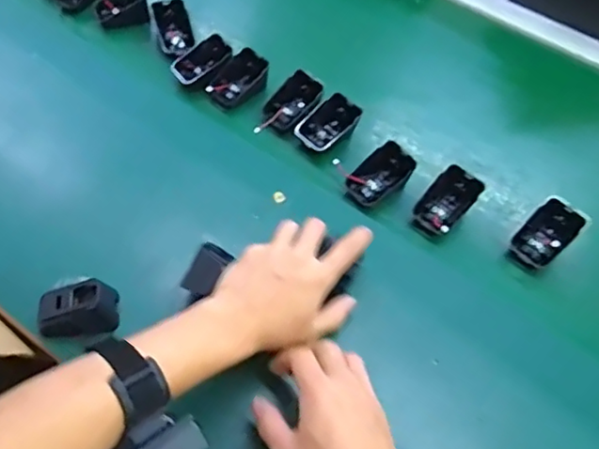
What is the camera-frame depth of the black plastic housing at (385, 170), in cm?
61.0
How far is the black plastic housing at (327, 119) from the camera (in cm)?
63.8
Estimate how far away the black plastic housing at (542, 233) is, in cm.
57.4
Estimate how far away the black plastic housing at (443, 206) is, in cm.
59.2
